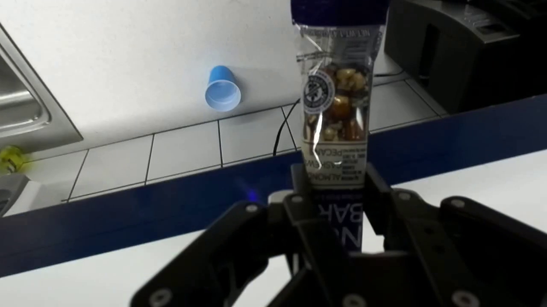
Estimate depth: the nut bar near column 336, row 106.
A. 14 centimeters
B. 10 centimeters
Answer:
A. 14 centimeters
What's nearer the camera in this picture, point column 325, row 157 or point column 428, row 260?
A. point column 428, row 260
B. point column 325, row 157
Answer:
A. point column 428, row 260
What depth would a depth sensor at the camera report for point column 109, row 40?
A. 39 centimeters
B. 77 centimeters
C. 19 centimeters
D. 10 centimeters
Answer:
B. 77 centimeters
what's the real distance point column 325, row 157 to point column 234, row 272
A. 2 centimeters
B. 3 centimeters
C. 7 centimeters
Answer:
C. 7 centimeters
